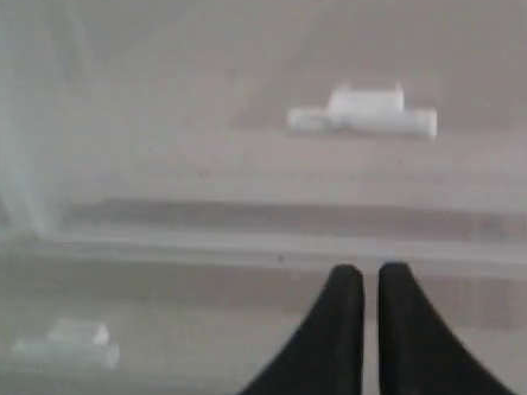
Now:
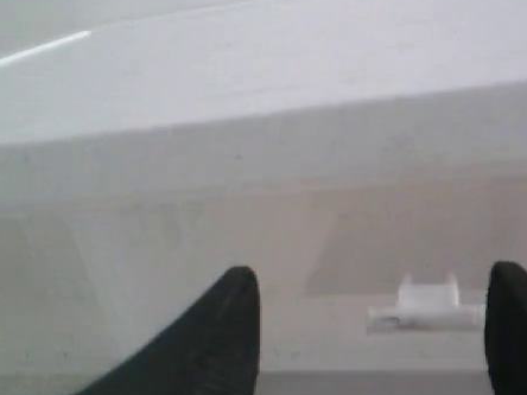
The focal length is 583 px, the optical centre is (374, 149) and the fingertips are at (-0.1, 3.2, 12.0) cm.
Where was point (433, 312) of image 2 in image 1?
[370, 115]
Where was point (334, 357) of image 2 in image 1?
[259, 187]
